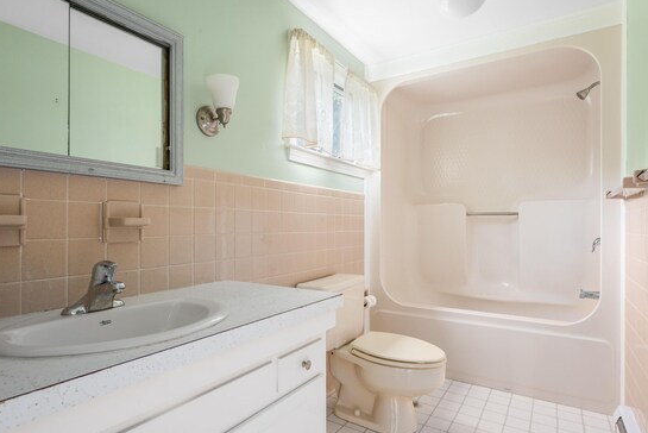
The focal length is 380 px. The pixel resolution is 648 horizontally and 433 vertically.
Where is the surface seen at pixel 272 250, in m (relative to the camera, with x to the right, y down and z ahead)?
(-0.25, 0.16, 1.81)

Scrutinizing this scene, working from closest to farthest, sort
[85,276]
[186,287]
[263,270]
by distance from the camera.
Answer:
1. [85,276]
2. [186,287]
3. [263,270]

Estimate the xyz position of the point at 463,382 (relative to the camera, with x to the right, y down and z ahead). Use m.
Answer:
(0.89, 1.07, 2.47)

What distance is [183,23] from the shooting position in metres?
1.39

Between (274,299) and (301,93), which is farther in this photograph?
(301,93)

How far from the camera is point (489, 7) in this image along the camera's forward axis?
6.91 feet

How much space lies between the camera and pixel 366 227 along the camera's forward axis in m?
2.75

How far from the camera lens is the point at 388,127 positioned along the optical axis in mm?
2959

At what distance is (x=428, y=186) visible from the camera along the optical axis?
3281 millimetres

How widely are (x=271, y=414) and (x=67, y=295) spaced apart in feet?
2.13

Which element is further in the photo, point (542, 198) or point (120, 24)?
point (542, 198)

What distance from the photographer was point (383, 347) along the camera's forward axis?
74.9 inches

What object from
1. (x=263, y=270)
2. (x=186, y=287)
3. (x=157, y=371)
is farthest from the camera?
(x=263, y=270)

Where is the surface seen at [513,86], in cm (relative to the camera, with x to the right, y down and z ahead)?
(140, -97, 284)

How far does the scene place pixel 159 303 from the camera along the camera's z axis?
3.55 feet

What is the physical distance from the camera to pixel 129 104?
1204 millimetres

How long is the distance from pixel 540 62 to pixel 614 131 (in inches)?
26.5

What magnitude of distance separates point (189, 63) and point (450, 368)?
233cm

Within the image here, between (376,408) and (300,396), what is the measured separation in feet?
3.45

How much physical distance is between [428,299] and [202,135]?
7.88 ft

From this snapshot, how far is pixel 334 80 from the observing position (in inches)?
91.8

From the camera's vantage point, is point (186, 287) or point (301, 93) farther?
point (301, 93)

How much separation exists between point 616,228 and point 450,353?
1.20 m
